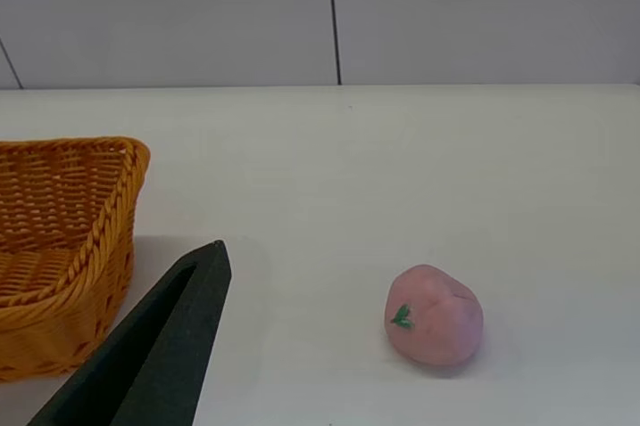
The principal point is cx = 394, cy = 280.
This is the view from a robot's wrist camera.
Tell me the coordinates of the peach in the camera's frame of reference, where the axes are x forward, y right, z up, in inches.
(12.1, 0.8, -0.7)
